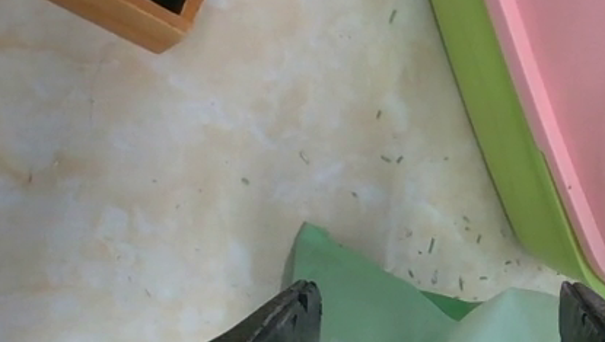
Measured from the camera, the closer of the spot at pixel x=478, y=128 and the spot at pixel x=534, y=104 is the spot at pixel x=534, y=104.
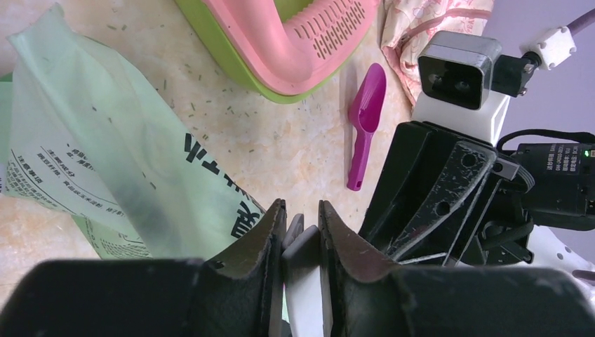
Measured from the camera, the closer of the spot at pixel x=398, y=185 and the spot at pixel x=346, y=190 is the spot at pixel x=398, y=185.
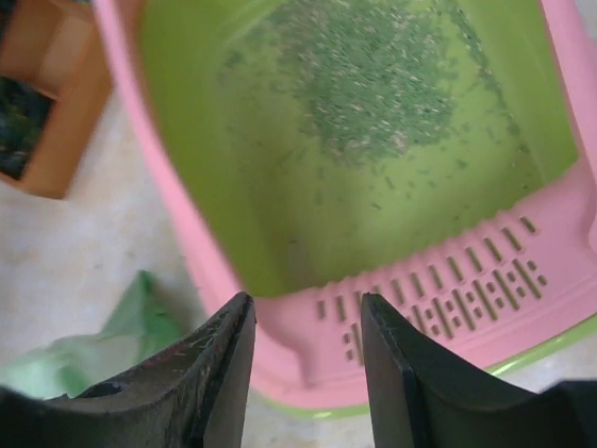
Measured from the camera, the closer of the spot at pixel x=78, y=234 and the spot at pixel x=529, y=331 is the spot at pixel x=529, y=331.
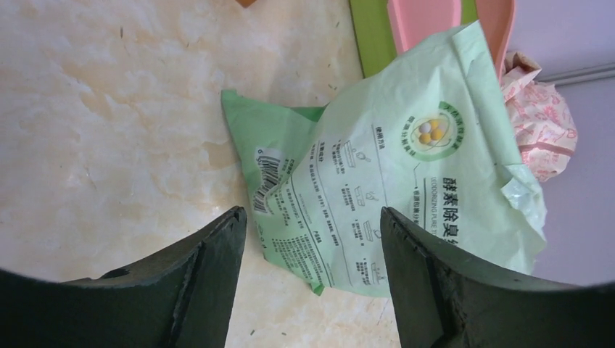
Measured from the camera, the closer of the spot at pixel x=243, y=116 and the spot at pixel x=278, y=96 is the spot at pixel x=243, y=116.
